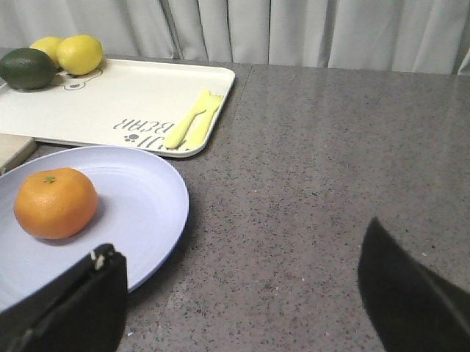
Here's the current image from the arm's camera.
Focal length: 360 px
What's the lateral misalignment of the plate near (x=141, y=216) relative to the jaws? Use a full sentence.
Laterally, the plate near (x=141, y=216) lies away from the gripper tips by 10.2 cm to the left.
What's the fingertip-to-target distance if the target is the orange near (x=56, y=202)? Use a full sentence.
The gap from the gripper tips to the orange near (x=56, y=202) is around 27.1 cm.
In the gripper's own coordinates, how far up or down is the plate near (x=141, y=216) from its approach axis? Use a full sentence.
The gripper's vertical error to the plate near (x=141, y=216), expressed in its own frame, is 11.4 cm down.
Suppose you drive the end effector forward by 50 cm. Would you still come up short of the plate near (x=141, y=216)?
no
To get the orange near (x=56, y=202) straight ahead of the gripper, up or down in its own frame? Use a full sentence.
For pointing at the orange near (x=56, y=202), the required vertical shift in the end effector's frame is down.
